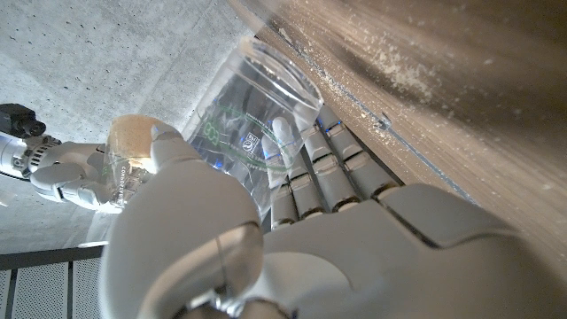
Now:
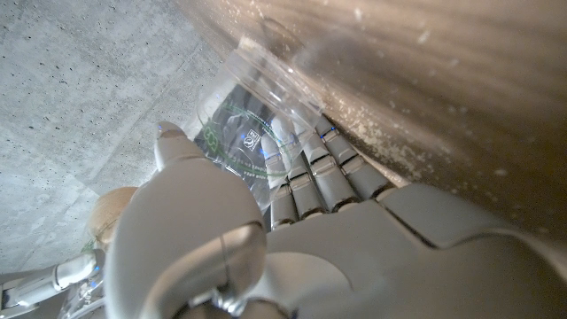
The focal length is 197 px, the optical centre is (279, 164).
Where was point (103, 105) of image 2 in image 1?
[126, 66]
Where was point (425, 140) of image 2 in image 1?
[433, 54]
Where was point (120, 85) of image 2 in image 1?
[139, 44]
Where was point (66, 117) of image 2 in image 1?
[94, 77]
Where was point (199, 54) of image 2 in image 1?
[214, 9]
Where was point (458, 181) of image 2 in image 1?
[458, 90]
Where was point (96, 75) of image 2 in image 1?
[117, 34]
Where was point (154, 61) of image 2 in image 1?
[171, 18]
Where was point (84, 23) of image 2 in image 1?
out of view
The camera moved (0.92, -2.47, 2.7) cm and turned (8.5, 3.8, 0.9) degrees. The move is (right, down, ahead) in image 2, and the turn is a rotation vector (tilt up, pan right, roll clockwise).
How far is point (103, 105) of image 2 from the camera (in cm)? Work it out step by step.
In image 1: (126, 66)
Lens distortion: small, but non-square pixels can throw off triangulation
Depth ≈ 71.6 cm
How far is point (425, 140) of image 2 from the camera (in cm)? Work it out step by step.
In image 1: (433, 54)
Lens distortion: small, but non-square pixels can throw off triangulation
Depth ≈ 7.2 cm
